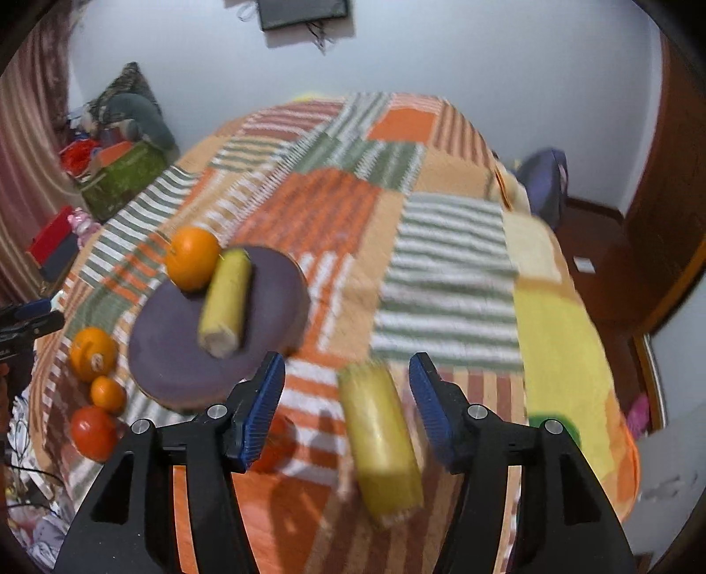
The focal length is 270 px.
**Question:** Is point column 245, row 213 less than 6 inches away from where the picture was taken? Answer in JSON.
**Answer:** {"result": false}

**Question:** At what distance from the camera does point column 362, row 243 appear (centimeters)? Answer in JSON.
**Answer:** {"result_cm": 27.8}

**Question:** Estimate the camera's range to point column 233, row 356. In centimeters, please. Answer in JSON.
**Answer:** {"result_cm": 20.8}

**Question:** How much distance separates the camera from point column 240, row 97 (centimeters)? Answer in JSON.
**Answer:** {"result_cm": 107.0}

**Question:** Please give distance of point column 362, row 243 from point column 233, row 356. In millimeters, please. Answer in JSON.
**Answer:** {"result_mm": 167}

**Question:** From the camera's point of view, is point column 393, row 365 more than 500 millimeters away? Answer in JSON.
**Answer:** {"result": false}

